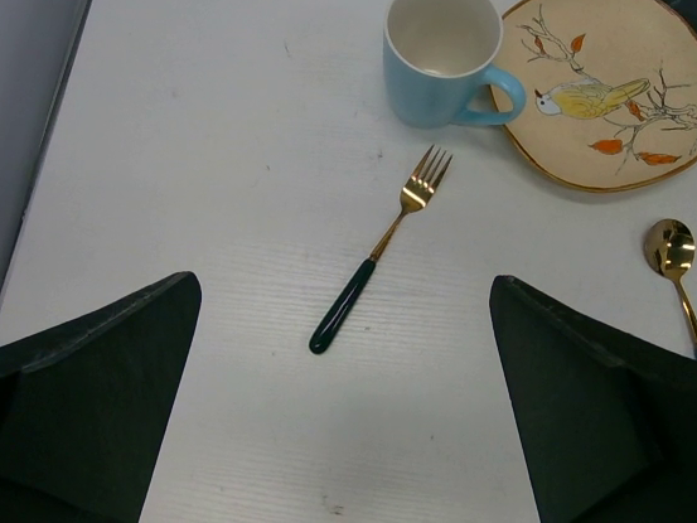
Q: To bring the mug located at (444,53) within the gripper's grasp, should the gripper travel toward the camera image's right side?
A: yes
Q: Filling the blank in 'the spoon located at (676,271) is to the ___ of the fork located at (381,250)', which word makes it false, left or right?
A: left
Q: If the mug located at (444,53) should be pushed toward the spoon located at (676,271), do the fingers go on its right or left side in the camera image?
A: left
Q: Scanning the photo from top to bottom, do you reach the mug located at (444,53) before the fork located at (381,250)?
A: yes
